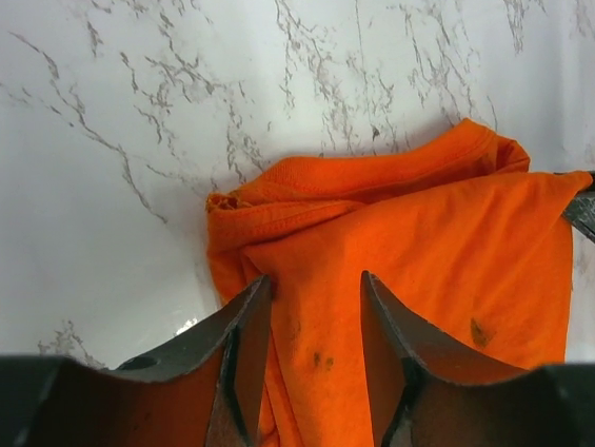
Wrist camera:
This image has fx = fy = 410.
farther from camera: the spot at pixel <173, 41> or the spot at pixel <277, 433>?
spot at pixel <277, 433>
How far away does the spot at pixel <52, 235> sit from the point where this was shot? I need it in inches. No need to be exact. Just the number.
5
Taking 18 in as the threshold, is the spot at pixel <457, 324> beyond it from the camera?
No.
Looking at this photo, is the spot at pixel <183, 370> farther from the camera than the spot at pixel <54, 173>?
No.
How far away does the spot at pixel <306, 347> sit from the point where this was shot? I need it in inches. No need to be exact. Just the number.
6
